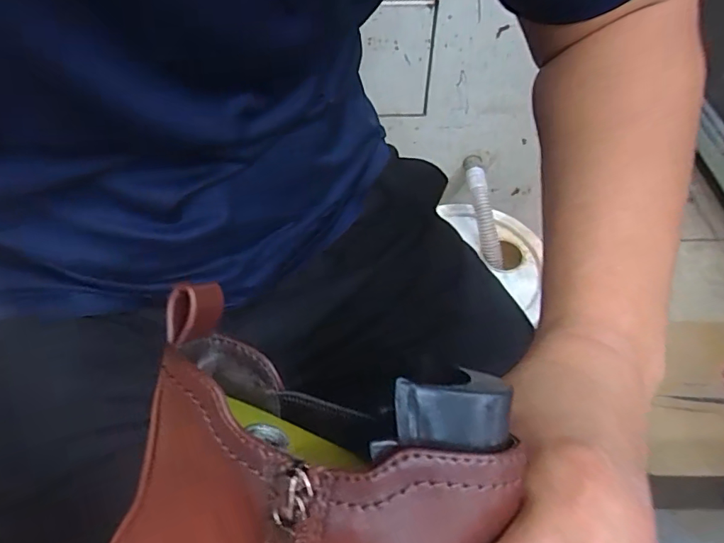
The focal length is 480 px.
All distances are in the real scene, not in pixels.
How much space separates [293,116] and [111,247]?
0.458 ft

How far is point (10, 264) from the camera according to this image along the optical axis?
1.182 ft

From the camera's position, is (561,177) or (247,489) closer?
(247,489)

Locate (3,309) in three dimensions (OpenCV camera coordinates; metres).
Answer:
(-0.265, 0.028, 0.356)

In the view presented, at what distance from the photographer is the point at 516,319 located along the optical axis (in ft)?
1.401

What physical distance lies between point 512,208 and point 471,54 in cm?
36.3

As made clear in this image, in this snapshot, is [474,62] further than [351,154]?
Yes

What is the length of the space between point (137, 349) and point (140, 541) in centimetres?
20.3

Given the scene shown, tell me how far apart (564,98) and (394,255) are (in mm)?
174

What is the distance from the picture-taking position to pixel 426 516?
12.4 cm

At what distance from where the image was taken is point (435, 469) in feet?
0.403

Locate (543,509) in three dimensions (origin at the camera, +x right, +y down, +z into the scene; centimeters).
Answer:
(4.8, 6.3, 12.9)

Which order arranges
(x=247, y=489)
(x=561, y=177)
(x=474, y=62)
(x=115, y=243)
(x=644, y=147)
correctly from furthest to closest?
1. (x=474, y=62)
2. (x=115, y=243)
3. (x=561, y=177)
4. (x=644, y=147)
5. (x=247, y=489)

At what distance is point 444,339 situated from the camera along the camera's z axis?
0.392 m

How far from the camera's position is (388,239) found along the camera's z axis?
0.405 metres

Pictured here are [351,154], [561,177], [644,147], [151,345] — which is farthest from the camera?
[351,154]

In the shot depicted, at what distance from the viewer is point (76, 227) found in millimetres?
283

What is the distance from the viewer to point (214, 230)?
0.314 meters

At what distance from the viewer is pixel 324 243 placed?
39.0 centimetres

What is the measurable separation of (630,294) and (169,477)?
19.7 cm

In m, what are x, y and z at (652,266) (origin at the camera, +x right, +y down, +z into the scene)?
(0.129, -0.002, 0.215)

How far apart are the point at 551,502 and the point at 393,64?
76.1cm

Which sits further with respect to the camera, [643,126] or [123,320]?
[123,320]
